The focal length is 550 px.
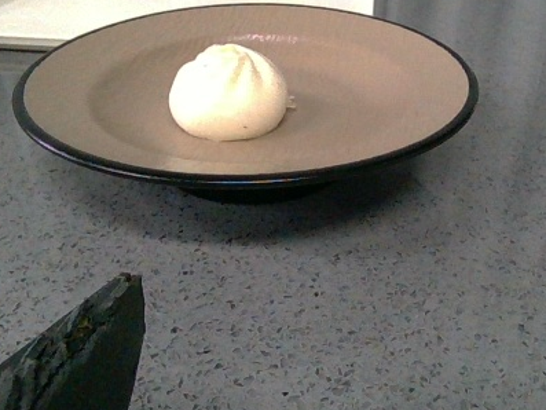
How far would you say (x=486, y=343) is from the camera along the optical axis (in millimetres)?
186

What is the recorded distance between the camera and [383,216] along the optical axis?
0.248 meters

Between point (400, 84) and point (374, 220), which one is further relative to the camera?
point (400, 84)

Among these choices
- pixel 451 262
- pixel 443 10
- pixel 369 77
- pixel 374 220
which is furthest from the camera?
pixel 443 10

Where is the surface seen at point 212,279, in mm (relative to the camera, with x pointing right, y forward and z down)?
(-23, 216, 29)

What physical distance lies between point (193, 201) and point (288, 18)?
0.495ft

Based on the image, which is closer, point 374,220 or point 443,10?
point 374,220

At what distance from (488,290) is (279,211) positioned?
0.097 metres

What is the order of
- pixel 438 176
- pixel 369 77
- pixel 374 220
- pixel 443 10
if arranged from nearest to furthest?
pixel 374 220 < pixel 438 176 < pixel 369 77 < pixel 443 10

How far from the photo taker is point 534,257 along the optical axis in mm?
222

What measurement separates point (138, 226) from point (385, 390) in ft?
0.422

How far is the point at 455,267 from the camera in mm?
217

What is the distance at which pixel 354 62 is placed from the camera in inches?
12.59

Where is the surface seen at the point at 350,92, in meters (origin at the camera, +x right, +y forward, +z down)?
(0.043, 0.304, -0.063)

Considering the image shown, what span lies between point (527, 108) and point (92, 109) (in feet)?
0.872

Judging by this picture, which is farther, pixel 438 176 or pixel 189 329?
pixel 438 176

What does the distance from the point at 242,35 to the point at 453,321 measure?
0.229 meters

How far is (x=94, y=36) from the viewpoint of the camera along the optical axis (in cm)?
31.3

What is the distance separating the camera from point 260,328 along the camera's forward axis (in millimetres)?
194

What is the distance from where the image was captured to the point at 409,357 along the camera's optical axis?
0.182 meters

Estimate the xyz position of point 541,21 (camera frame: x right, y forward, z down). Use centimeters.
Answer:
(26.3, 50.9, -18.0)

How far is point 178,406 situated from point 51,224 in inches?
4.60

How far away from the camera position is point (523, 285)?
20.9 cm
